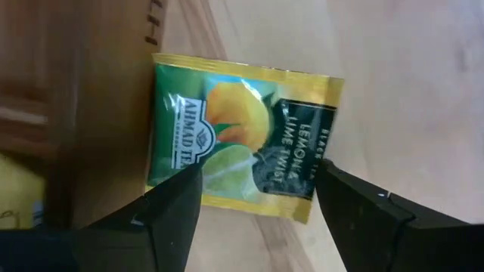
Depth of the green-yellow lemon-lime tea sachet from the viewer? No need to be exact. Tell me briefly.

Looking through the camera, the green-yellow lemon-lime tea sachet is about 0.10 m away.

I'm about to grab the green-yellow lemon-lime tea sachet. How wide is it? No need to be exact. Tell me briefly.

In reality, the green-yellow lemon-lime tea sachet is 0.07 m wide.

